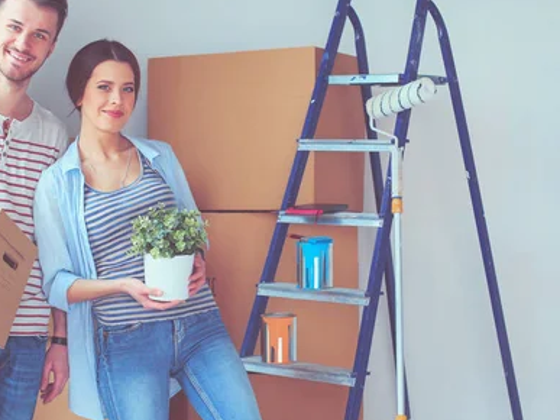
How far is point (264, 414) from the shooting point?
2434 mm

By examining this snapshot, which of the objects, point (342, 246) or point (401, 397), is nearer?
point (401, 397)

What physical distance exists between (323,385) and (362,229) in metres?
0.52

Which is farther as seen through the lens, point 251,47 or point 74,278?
point 251,47

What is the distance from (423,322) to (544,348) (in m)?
0.37

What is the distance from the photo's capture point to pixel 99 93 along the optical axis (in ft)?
6.70

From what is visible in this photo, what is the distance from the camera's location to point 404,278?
2.63 metres

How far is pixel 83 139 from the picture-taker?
208cm

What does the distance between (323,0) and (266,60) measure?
1.34 ft

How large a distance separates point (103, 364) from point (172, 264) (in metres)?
0.30

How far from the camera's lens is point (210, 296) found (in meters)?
2.04

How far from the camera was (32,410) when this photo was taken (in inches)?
74.6

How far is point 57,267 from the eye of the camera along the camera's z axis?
6.27ft

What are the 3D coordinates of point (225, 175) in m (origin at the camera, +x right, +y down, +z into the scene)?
(-0.16, -0.10, 2.46)

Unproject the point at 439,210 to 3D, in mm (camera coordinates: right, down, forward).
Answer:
(497, 2, 2582)

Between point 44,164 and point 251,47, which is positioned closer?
point 44,164

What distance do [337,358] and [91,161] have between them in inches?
35.7

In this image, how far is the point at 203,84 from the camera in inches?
98.7

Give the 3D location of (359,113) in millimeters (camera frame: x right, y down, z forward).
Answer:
(250, -302, 2585)

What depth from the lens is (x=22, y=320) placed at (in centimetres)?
186

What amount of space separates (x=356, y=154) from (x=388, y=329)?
1.87ft
